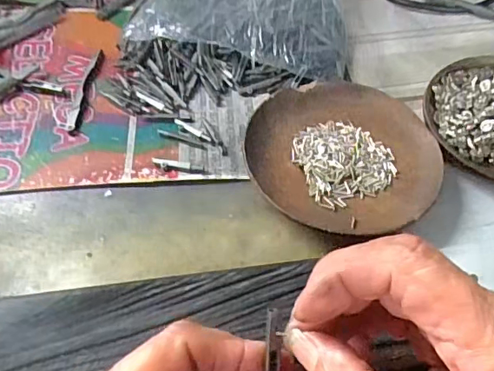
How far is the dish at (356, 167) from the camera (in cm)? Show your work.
Endpoints: (245, 158), (443, 158)
Real size: about 11.9 cm
Size in pixels = 443 - 245 = 198 px
Focal length: about 500 px
Distance = focal length * real size / size in pixels = 500 * 11.9 / 198 = 30.1 cm
